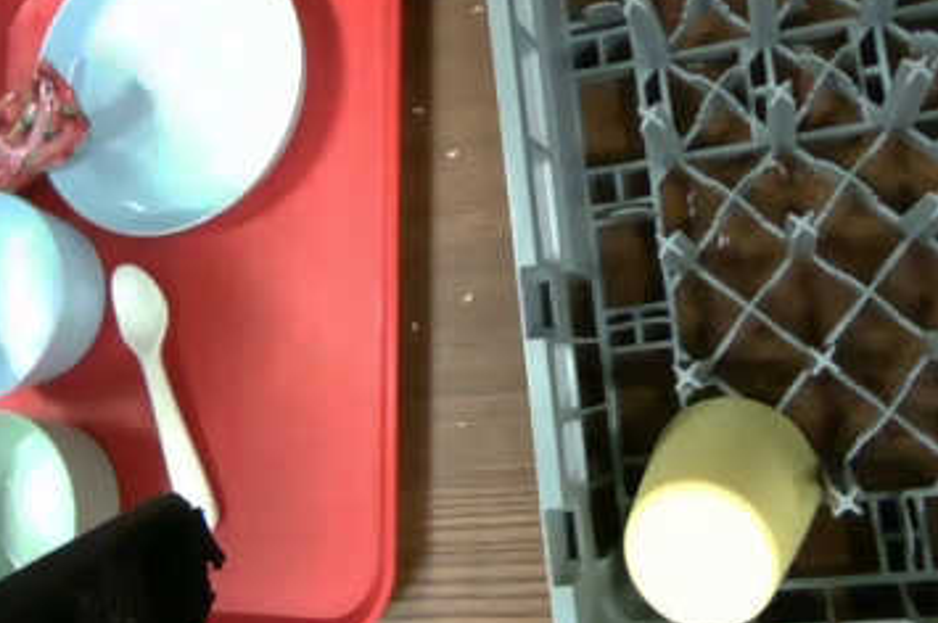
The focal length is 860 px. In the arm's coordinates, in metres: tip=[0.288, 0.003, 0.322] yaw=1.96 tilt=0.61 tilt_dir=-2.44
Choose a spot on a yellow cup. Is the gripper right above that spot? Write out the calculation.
Yellow cup: pixel (730, 489)
Spot straight below the gripper: (716, 401)
Offset right in the picture ≈ 0.009 m
Offset up in the picture ≈ -0.028 m
Picture right, in the arm's axes = (cos(yaw), sin(yaw)) = (cos(1.96), sin(1.96)) = (-0.379, 0.925)
Picture up, in the arm's axes = (-sin(yaw), cos(yaw)) = (-0.925, -0.379)
Move = offset right × picture right + offset up × picture up = 0.009 × (-0.379, 0.925) + (-0.028) × (-0.925, -0.379) = (0.022, 0.019) m
Target = tip + move = (0.288, 0.003) + (0.022, 0.019) = (0.310, 0.022) m
Length of the move = √(0.022² + 0.019²) = 0.029 m
Lined up (within 0.02 m)? 0.029 ≥ 0.02, so no
